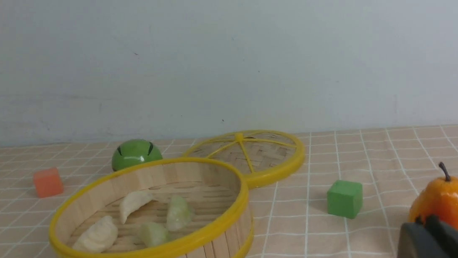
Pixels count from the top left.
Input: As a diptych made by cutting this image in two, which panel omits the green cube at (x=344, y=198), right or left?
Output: left
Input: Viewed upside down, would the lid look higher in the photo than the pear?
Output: no
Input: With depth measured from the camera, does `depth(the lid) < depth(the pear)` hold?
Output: no
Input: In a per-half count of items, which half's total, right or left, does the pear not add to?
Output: left
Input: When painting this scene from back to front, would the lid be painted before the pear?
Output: yes
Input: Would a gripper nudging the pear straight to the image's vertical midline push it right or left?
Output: left
